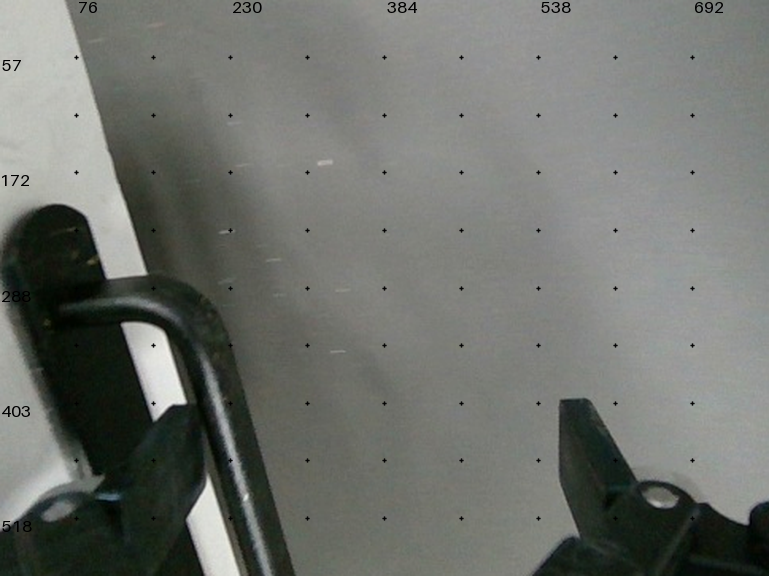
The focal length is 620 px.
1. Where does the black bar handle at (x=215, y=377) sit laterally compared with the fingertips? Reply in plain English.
I'd say 36 mm left.
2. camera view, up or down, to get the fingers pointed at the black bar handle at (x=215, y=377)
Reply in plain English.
Go up.
